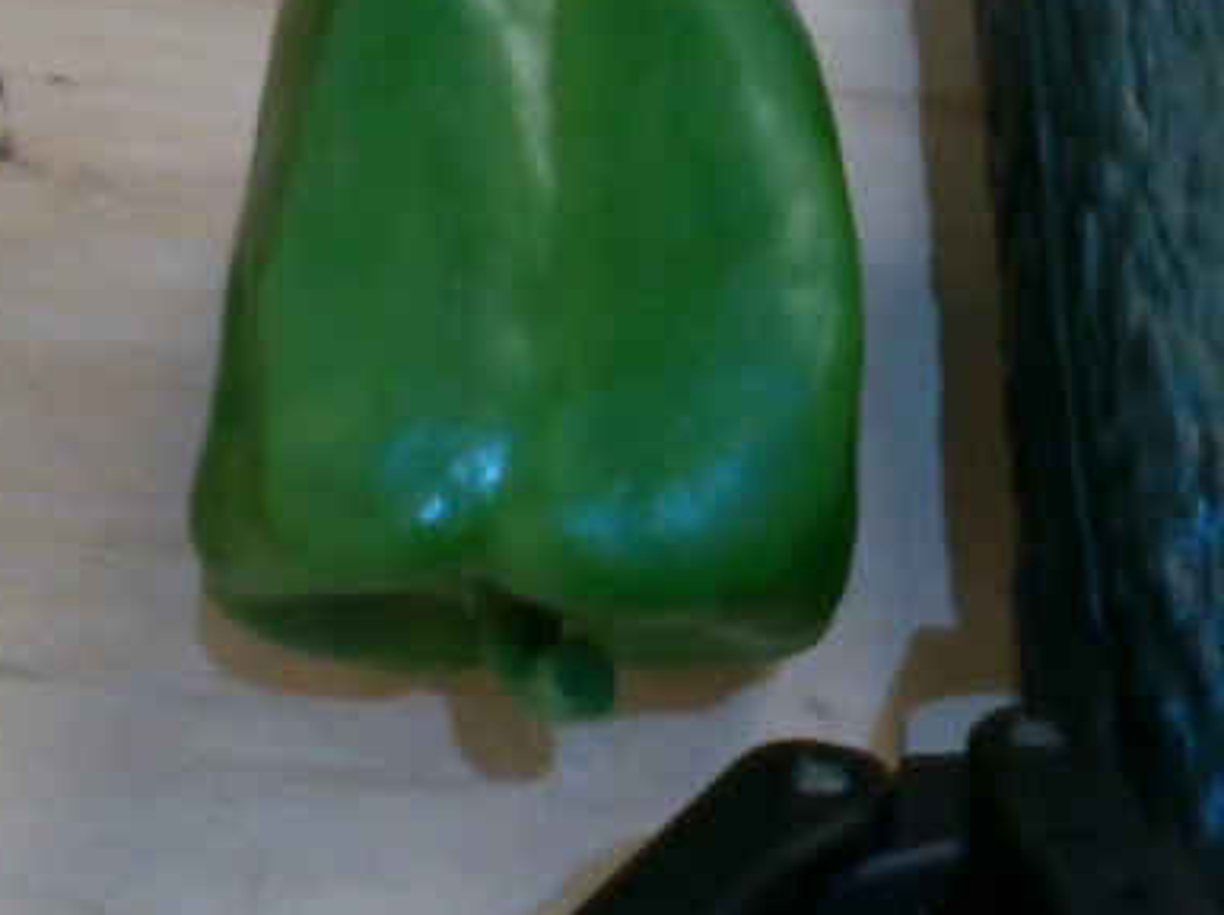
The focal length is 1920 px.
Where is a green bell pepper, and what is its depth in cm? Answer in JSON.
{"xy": [532, 433], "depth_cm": 17.5}
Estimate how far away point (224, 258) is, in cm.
23.9
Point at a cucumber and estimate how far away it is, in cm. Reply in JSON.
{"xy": [1190, 532], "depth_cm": 16.8}
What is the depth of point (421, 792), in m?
0.223
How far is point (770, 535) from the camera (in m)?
0.181
